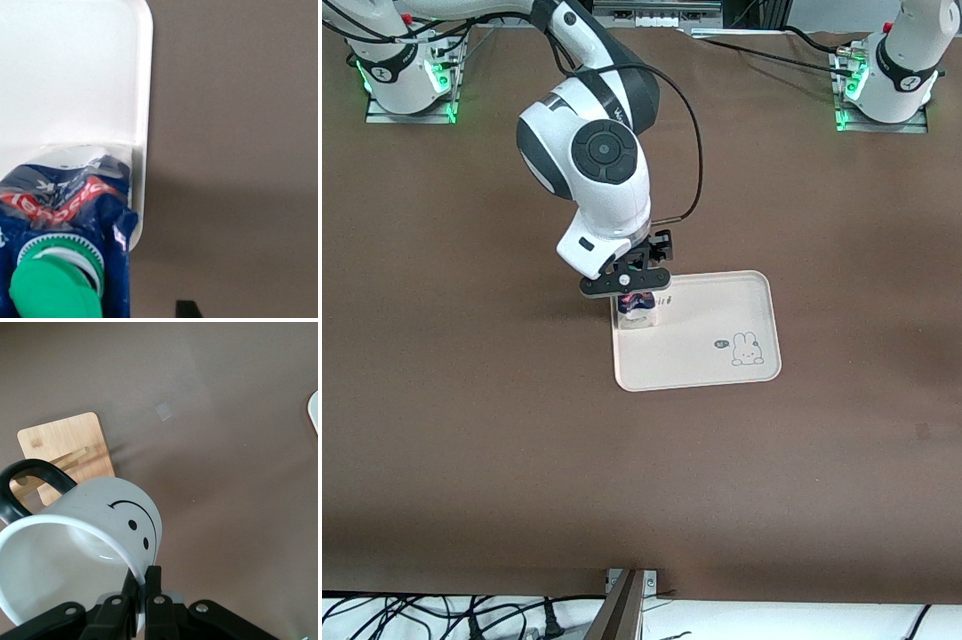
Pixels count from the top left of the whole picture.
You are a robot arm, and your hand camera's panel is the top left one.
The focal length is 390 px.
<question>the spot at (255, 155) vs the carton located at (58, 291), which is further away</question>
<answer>the spot at (255, 155)</answer>
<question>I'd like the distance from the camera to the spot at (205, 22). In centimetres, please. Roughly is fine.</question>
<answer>31 centimetres</answer>
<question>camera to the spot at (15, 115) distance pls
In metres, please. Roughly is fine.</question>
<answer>0.30 metres</answer>
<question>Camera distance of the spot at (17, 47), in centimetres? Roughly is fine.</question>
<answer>29 centimetres</answer>
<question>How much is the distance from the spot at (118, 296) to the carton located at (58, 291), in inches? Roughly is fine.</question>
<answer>1 inch</answer>
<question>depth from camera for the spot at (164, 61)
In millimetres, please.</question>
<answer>310 millimetres</answer>
